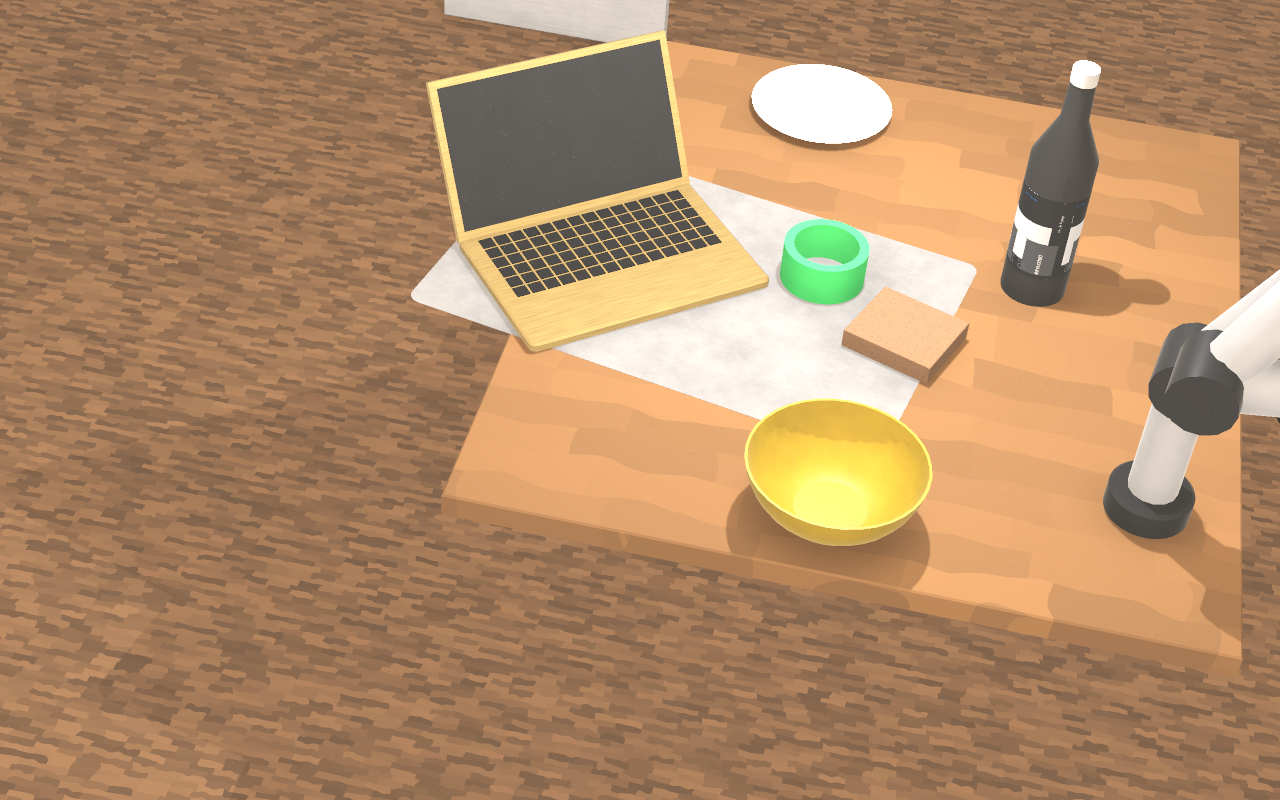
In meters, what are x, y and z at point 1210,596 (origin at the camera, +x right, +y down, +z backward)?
(0.569, 0.196, -1.991)

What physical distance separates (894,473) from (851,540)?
133mm

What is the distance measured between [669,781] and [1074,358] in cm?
77.4

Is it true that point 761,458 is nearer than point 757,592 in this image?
Yes

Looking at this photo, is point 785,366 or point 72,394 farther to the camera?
point 72,394

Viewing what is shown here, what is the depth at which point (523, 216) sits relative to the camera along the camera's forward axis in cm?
234.7

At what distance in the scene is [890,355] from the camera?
86.93 inches

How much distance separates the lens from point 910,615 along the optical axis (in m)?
2.815

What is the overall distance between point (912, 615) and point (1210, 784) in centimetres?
45.9

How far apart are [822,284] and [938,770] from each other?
728 mm

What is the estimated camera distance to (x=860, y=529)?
76.12 inches

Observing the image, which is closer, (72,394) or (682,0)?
(72,394)

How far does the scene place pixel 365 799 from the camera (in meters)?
2.525

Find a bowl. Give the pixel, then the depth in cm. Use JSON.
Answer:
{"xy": [837, 470], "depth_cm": 208.1}

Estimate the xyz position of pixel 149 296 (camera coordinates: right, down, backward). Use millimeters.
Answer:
(-792, -167, -3225)

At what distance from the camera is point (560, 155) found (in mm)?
2353

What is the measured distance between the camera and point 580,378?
2.174 m

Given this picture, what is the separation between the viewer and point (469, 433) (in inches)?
82.63
